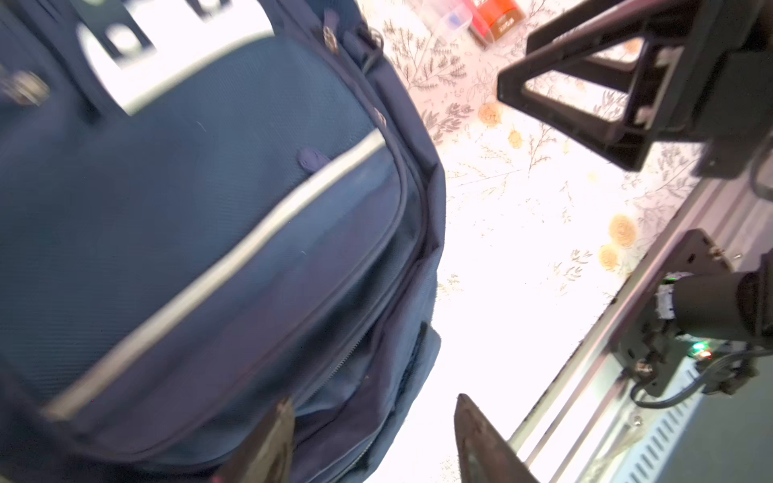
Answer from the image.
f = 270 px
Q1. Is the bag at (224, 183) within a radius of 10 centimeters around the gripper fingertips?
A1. No.

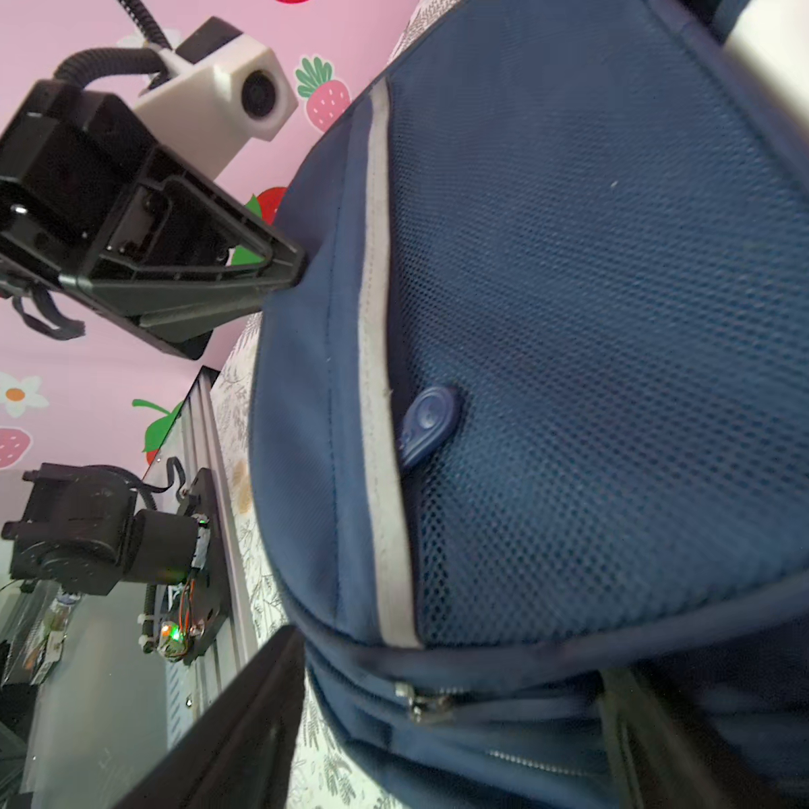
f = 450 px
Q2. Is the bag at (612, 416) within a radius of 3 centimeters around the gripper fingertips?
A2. No.

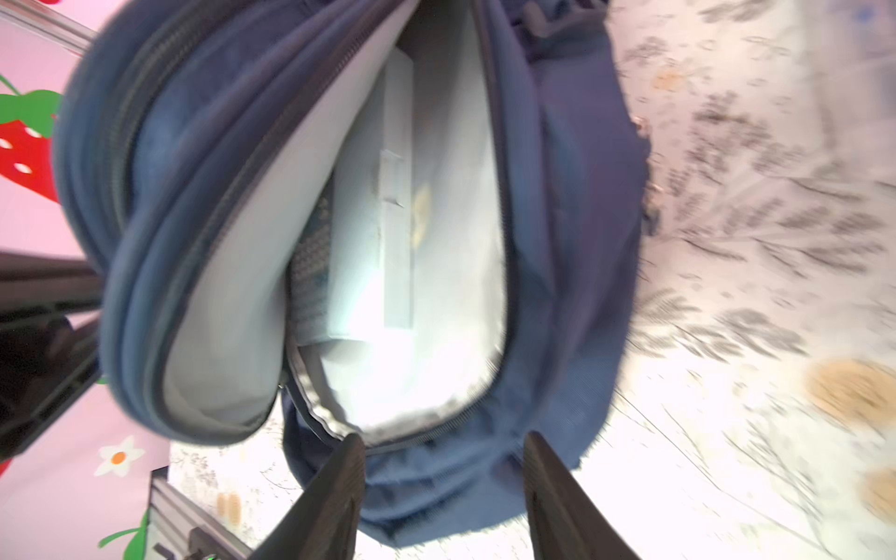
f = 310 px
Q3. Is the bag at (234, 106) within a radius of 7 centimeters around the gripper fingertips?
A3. No.

